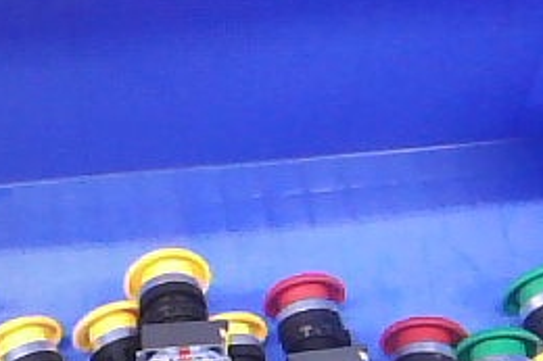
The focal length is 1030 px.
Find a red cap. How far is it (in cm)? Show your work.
Location: (410, 330)
Endpoints: (380, 340), (462, 326)
Span in the image = √((462 - 380)² + (340 - 326)²) = 83 px
Actual span ≈ 3.6 cm
Distance = focal length · actual span / span in the image = 1030 · 3.6 / 83 = 44.7 cm
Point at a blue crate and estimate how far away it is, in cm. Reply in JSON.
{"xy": [429, 84], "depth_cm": 51.0}
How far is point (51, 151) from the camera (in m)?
0.512
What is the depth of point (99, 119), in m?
0.499
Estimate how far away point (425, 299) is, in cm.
49.1
